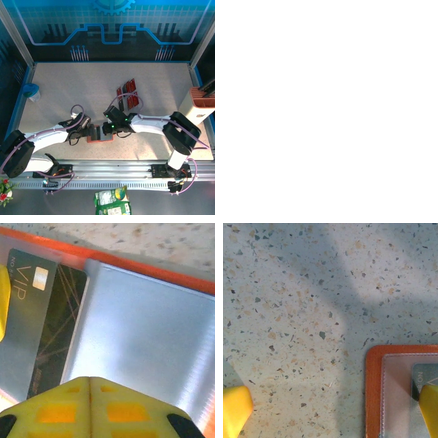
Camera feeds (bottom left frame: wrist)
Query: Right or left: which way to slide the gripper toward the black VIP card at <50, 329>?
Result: left
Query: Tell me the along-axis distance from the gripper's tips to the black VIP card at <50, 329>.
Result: roughly 0.041 m
